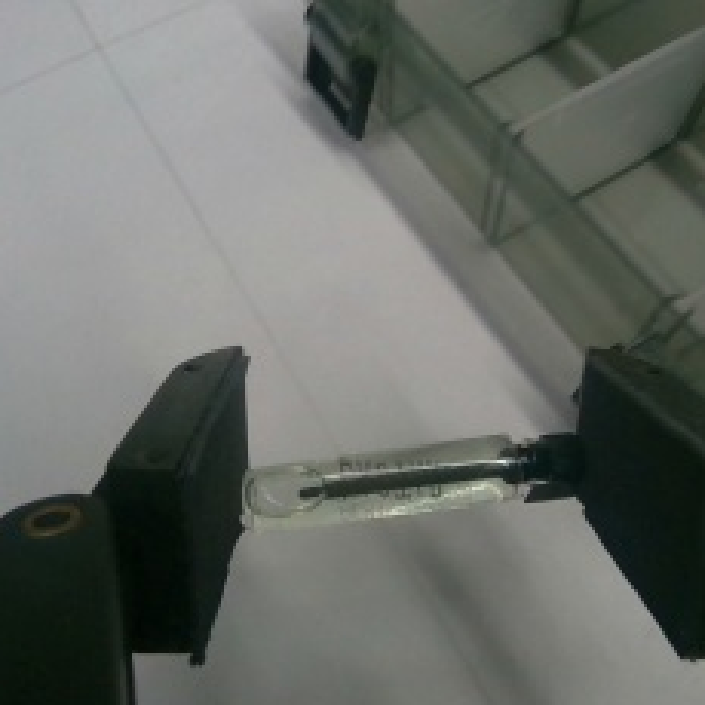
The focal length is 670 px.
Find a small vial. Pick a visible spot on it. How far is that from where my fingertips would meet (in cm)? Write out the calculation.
Where the fingertips would meet: pixel (403, 406), depth ≈ 11.2 cm
Small vial: pixel (464, 473), depth ≈ 8.8 cm
Forward = object depth - fingertip depth = 8.8 - 11.2 = -2.4 cm
Right of the fingertips ≈ 0.6 cm
Down from the fingertips ≈ 0.8 cm
Distance = √(forward² + right² + down²) = √((-2.4)² + 0.6² + 0.8²) = 2.6 cm
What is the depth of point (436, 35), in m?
0.168
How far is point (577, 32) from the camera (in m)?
0.192
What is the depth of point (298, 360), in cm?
16.3
